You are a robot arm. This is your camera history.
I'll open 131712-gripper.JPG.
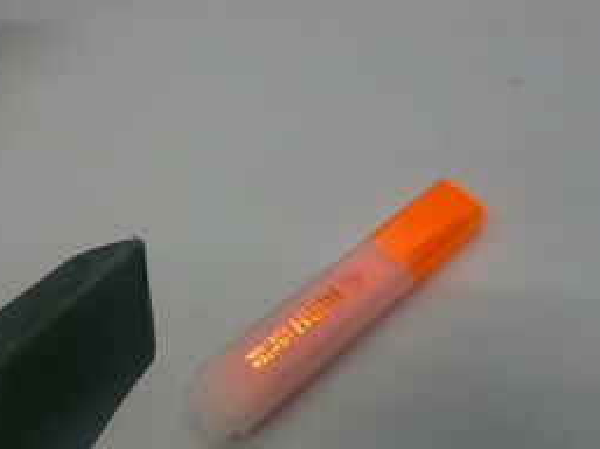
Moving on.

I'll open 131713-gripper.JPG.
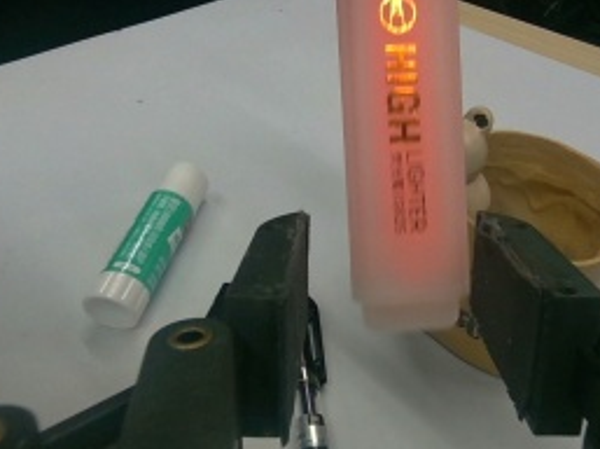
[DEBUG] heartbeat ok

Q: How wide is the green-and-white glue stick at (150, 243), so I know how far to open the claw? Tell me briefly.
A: 2.5 centimeters, roughly.
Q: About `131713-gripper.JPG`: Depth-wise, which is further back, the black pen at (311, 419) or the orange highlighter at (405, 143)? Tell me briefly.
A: My answer is the black pen.
